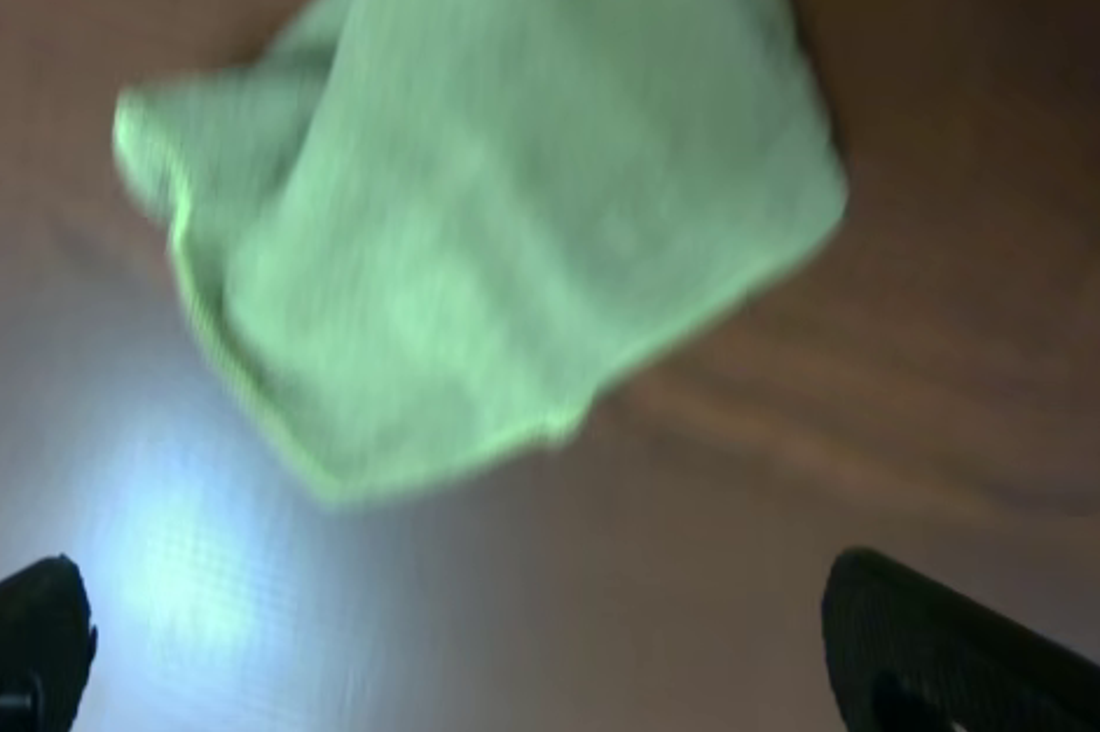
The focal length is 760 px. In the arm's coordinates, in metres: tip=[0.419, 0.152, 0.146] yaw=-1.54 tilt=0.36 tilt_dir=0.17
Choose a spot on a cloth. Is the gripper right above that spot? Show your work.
Cloth: at (506, 174)
Going straight down, the gripper lands at: (468, 409)
Error right in the image ≈ 0.011 m
Error up in the image ≈ 0.074 m
Image right, in the arm's axes = (cos(yaw), sin(yaw)) = (cos(-1.54), sin(-1.54)) = (0.031, -1.000)
Image up, in the arm's axes = (-sin(yaw), cos(yaw)) = (1.000, 0.031)
Move = error right × image right + error up × image up = 0.011 × (0.031, -1.000) + 0.074 × (1.000, 0.031) = (0.074, -0.009) m
Target = tip + move = (0.419, 0.152) + (0.074, -0.009) = (0.493, 0.143) m
Distance to move = √(0.074² + (-0.009)²) = 0.075 m
Lined up (within 0.02 m)? 0.075 ≥ 0.02, so no
